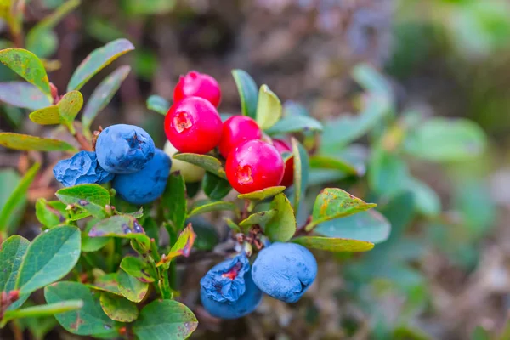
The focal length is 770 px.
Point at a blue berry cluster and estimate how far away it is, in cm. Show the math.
Pixel: (120, 165)
Endpoints: (58, 162), (170, 167)
Apparent size = √((170 - 58)² + (167 - 162)²) = 112 px
Actual size ≈ 1.4 cm
Distance = focal length × actual size / apparent size = 770 × 1.4 / 112 = 9.6 cm
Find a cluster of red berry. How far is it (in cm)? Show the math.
Pixel: (228, 136)
Endpoints: (173, 93), (289, 185)
Apparent size = √((289 - 173)² + (185 - 93)²) = 148 px
Actual size ≈ 1.9 cm
Distance = focal length × actual size / apparent size = 770 × 1.9 / 148 = 9.9 cm
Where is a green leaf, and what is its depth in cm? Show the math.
Pixel: (333, 244)
Endpoints: (292, 240), (373, 246)
Apparent size = √((373 - 292)² + (246 - 240)²) = 81 px
Actual size ≈ 1.0 cm
Distance = focal length × actual size / apparent size = 770 × 1.0 / 81 = 9.5 cm
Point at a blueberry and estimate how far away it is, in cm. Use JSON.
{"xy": [285, 271], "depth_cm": 9.4}
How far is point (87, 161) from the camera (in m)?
0.095
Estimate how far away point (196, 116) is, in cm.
9.5
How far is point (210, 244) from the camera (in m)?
0.108
